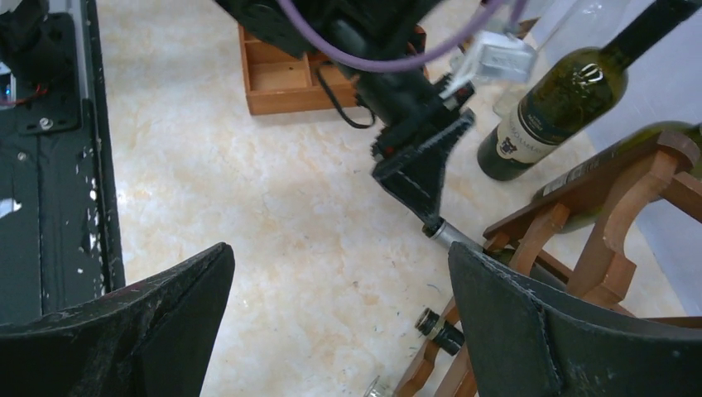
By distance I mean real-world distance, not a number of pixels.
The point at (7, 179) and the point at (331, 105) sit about 41.8 centimeters from each other.
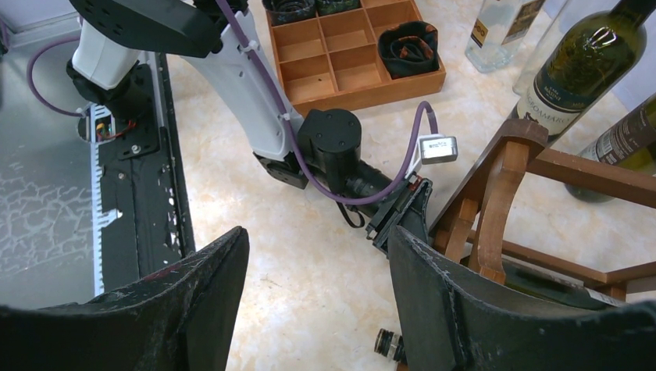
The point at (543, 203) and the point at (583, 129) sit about 15.0 centimeters from each other.
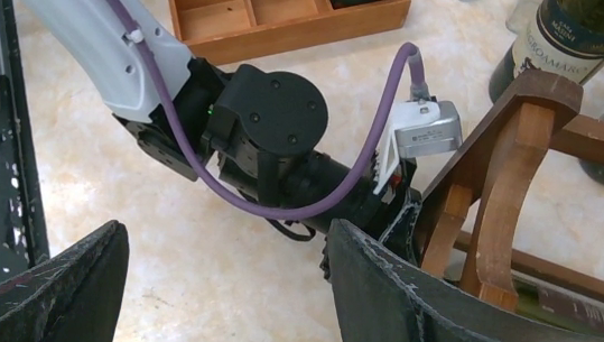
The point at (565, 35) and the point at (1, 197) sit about 55.7 centimeters from each other.
